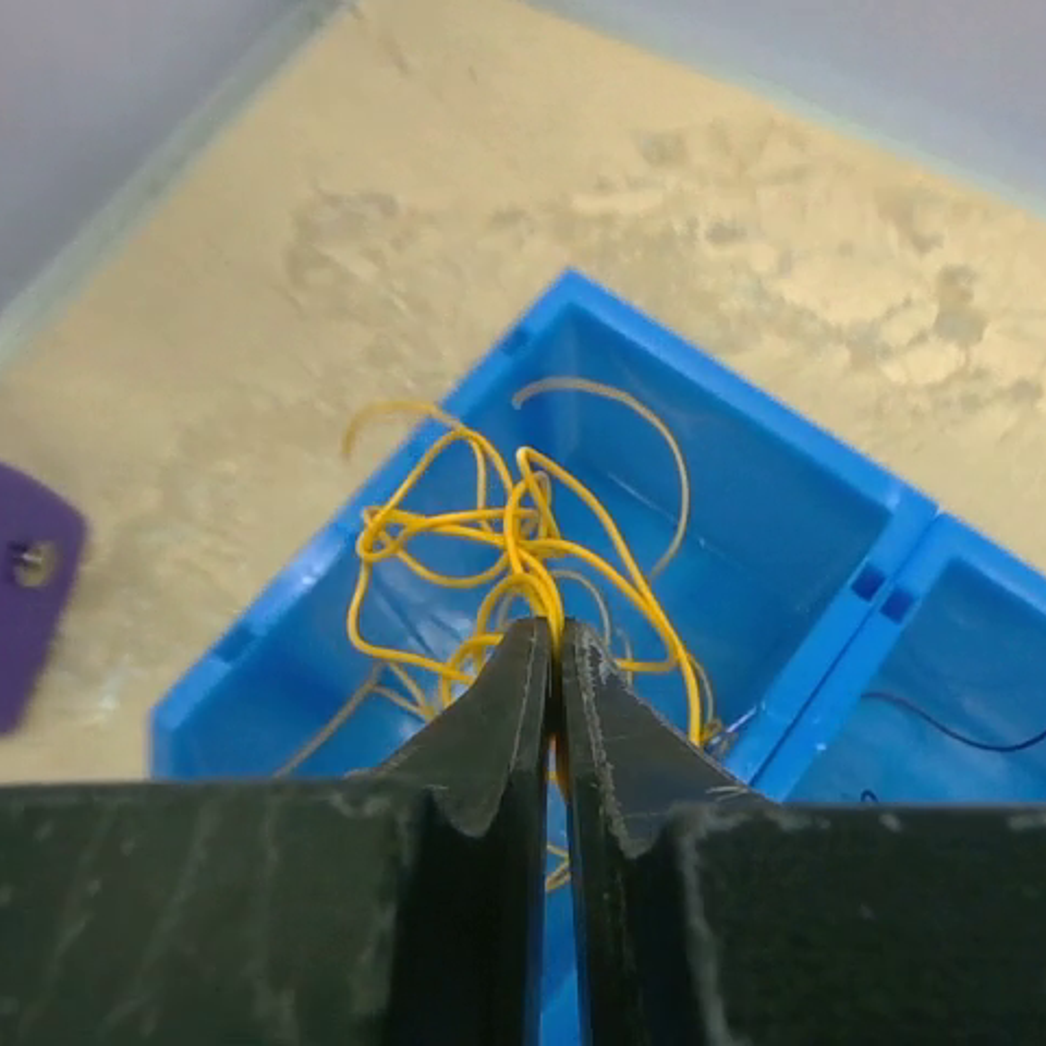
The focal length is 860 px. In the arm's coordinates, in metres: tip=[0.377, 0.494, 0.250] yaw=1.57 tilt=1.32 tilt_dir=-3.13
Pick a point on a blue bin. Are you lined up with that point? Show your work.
Blue bin: at (990, 652)
Spot straight below the gripper: (575, 809)
Error right in the picture ~ 0.143 m
Error up in the picture ~ 0.041 m
Picture right, in the arm's axes = (cos(yaw), sin(yaw)) = (cos(1.57), sin(1.57)) = (0.001, 1.000)
Picture up, in the arm's axes = (-sin(yaw), cos(yaw)) = (-1.000, 0.001)
Move = error right * picture right + error up * picture up = 0.143 * (0.001, 1.000) + 0.041 * (-1.000, 0.001) = (-0.041, 0.143) m
Goal = tip + move = (0.377, 0.494) + (-0.041, 0.143) = (0.336, 0.637) m
Distance to move = sqrt((-0.041)**2 + 0.143**2) = 0.149 m
Lined up (within 0.02 m)? 0.149 >= 0.02, so no
